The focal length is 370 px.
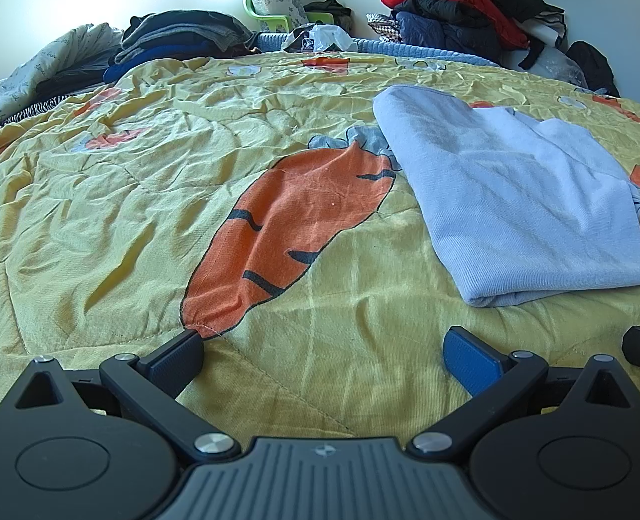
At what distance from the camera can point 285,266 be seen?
0.186 metres

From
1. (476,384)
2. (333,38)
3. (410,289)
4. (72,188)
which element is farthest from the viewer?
(333,38)

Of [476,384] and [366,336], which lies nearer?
[476,384]

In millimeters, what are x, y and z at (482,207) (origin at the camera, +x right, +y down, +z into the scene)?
(89, -28, 190)

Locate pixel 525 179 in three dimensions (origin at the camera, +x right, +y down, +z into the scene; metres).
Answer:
(0.136, -0.053, 0.217)

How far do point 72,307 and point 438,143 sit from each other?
0.247 meters

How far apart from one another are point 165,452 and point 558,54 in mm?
1958

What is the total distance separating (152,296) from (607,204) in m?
0.269

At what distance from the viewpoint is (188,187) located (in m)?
0.254

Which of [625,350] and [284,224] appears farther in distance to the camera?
[284,224]

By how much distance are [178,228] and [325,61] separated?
1.760ft

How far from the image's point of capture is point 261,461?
0.054 metres

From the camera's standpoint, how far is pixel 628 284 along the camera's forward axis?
15.5 centimetres

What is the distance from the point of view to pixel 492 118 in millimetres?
310

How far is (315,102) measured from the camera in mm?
382

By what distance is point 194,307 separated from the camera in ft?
0.539

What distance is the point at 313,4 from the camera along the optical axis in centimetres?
219.4

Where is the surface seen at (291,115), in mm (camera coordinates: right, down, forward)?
(-30, -147, 362)

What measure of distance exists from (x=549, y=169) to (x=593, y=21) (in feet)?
6.845

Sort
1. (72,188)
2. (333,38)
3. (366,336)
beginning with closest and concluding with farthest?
(366,336)
(72,188)
(333,38)

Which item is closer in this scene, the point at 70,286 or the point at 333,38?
the point at 70,286

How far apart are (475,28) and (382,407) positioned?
5.388 ft

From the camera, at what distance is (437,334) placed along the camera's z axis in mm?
154
